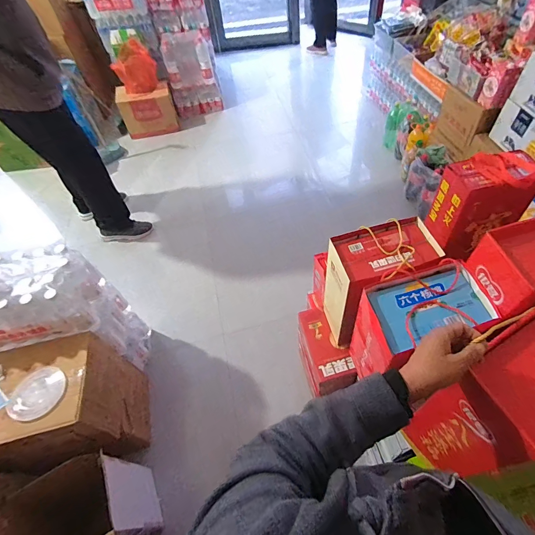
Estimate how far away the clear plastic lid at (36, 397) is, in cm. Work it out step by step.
Opposite edges: (60, 369), (14, 420)
True span ≈ 19.3 cm
Apparent span = √((60 − 14)² + (420 − 369)²) = 69 px
Focal length ≈ 330 px
Distance from the camera = focal length × true span ÷ apparent span = 330 × 19.3 ÷ 69 = 92.3 cm
